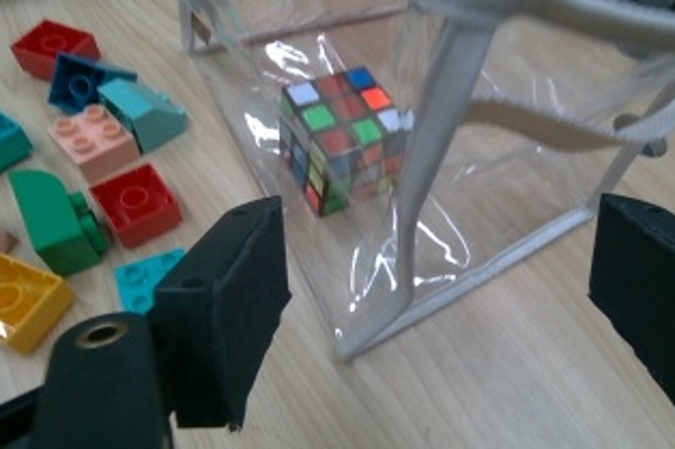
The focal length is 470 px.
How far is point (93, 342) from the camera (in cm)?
6.0
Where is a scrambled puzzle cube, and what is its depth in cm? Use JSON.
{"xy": [345, 127], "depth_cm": 24.8}
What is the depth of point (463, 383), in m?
0.242
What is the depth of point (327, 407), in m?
0.222
